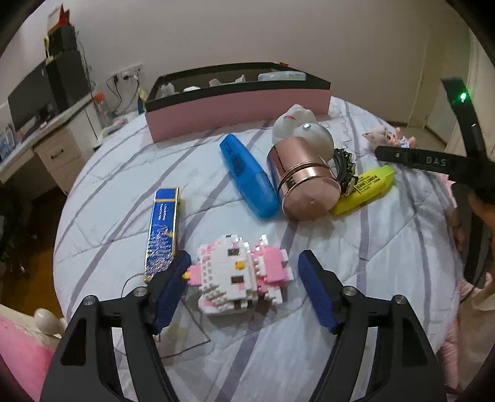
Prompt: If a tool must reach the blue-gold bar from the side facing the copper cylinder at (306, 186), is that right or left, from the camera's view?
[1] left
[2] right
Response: 2

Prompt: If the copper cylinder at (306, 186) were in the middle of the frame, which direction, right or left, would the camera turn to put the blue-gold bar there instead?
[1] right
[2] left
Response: 2

